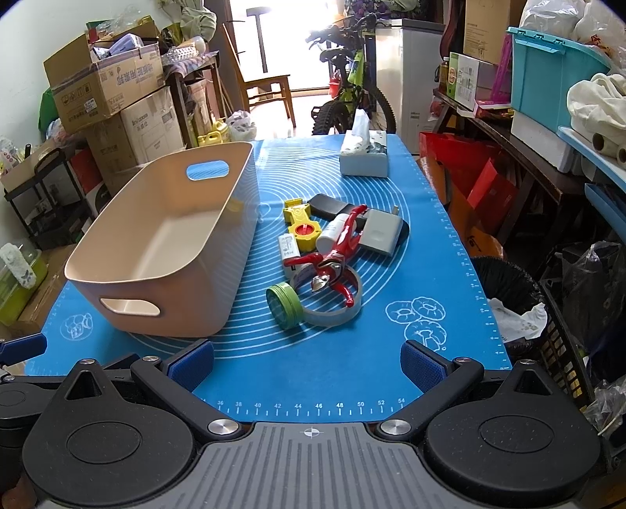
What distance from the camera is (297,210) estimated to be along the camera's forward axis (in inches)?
17.00

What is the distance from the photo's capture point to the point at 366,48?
5.009 ft

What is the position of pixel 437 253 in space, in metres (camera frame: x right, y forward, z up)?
(0.173, 0.380, 0.031)

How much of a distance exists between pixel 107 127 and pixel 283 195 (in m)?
0.933

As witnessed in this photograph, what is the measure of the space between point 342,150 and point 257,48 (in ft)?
9.686

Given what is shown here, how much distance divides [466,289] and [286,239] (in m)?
0.239

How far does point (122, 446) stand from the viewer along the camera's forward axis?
0.043m

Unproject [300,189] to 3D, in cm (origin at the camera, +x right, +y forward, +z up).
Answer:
(-2.3, 52.0, 15.7)

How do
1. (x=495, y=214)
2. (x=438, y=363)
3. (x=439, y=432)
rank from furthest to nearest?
(x=495, y=214) > (x=438, y=363) > (x=439, y=432)

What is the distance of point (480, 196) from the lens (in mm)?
840

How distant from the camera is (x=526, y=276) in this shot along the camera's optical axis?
55.3cm

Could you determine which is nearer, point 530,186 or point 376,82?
point 530,186

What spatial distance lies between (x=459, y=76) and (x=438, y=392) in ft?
4.122

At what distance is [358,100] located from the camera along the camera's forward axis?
1.027 meters

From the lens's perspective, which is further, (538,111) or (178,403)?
(538,111)

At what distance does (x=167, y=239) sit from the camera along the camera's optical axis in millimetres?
451

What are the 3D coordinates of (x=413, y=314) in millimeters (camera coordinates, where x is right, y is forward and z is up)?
(114, 317, -44)

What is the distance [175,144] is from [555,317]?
1576 millimetres

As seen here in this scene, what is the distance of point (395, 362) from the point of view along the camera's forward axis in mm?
279

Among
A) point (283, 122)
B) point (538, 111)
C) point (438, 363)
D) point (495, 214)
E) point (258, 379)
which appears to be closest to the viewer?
point (438, 363)

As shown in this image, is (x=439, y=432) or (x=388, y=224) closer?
(x=439, y=432)

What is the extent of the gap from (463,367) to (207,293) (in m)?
0.242

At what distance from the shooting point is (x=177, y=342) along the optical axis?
1.039 ft
